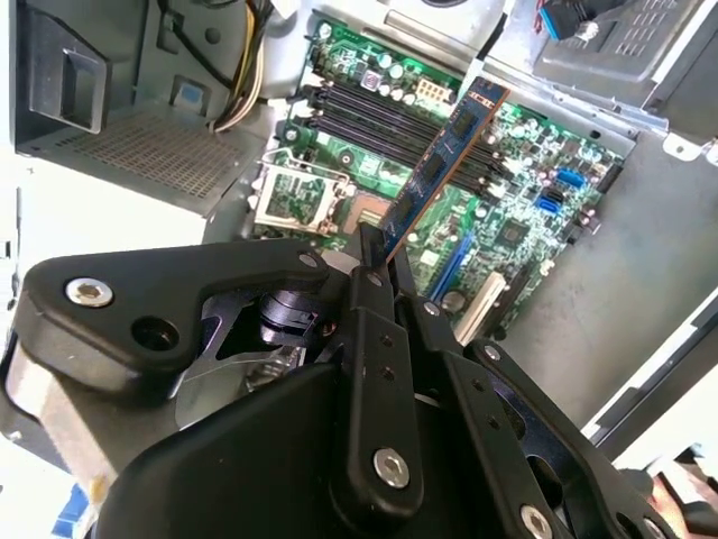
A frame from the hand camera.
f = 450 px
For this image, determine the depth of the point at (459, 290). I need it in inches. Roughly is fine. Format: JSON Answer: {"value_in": 15}
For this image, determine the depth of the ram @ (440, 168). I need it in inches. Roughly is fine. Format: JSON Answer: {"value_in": 5}
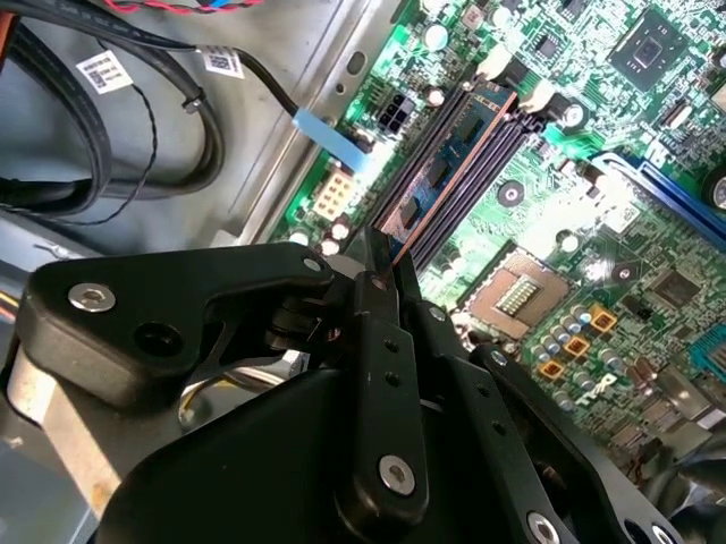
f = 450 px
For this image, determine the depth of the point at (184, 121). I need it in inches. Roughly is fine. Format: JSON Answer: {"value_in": 8}
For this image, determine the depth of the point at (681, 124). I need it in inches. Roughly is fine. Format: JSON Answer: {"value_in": 7}
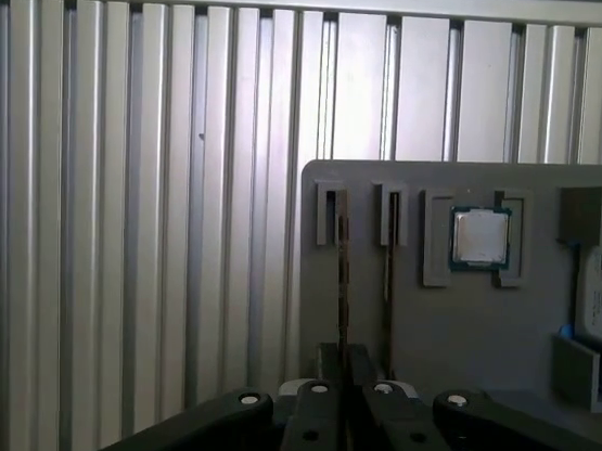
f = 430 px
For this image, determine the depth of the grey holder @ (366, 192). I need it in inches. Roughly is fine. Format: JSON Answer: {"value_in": 10}
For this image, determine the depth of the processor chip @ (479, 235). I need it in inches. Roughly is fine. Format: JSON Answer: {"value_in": 10}
